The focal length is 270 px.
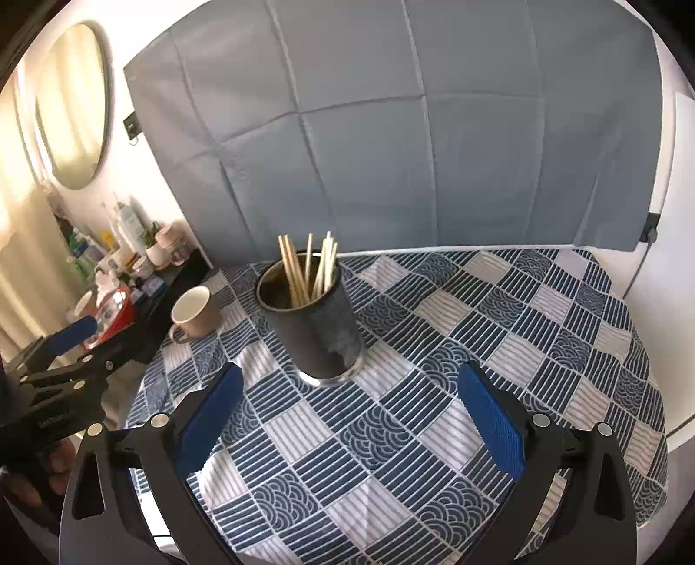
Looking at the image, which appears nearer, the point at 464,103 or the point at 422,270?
the point at 464,103

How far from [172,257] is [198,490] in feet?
1.839

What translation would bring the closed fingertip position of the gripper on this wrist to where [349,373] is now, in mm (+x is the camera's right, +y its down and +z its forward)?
(3, 88, 249)

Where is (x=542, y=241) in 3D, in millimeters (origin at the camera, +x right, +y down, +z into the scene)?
(427, -104, 463)

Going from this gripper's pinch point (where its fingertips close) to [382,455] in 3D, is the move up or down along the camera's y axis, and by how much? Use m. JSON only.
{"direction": "down", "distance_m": 0.171}

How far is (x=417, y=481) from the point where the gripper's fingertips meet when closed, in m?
0.244

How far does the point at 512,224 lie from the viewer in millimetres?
454

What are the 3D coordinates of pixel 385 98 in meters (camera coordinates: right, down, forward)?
(0.062, -0.298, 0.339)

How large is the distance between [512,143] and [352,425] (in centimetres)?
50.9

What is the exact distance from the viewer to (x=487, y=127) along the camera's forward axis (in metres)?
0.333

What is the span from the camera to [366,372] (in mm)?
380

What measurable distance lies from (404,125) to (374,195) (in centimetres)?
14.5

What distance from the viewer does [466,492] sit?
0.731ft

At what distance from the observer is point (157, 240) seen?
55.4 centimetres

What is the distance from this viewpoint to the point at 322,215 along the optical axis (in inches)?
20.59

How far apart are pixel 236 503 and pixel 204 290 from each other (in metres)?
0.405

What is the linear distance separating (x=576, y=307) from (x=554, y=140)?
30.4 cm

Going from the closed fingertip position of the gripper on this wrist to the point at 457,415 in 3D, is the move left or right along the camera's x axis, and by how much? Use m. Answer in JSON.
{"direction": "right", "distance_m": 0.143}

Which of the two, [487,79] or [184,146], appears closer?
[487,79]

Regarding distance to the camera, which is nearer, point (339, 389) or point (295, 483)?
point (295, 483)

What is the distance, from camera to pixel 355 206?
495 millimetres

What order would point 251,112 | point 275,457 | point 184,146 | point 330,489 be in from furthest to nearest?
point 184,146, point 251,112, point 275,457, point 330,489

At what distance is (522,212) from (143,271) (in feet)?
3.065

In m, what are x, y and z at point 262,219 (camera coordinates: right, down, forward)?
(-0.183, -0.151, 0.550)

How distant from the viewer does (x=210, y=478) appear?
282 millimetres

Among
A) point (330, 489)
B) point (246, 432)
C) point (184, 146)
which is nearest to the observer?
point (330, 489)

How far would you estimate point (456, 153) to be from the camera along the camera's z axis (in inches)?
15.04
